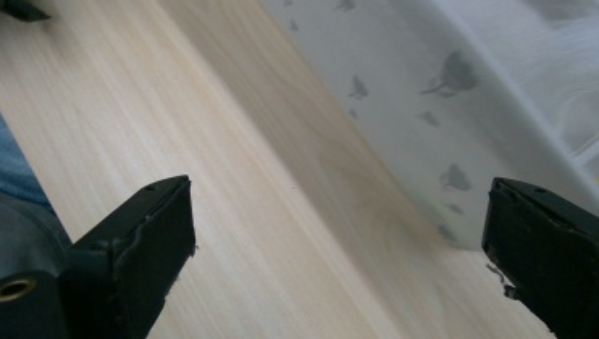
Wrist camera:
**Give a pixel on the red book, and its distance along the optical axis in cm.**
I can't spot any red book.

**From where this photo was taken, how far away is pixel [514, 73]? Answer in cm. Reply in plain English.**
Pixel [514, 73] is at a depth of 33.8 centimeters.

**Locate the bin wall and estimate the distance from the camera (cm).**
[417, 83], 18.7 centimeters

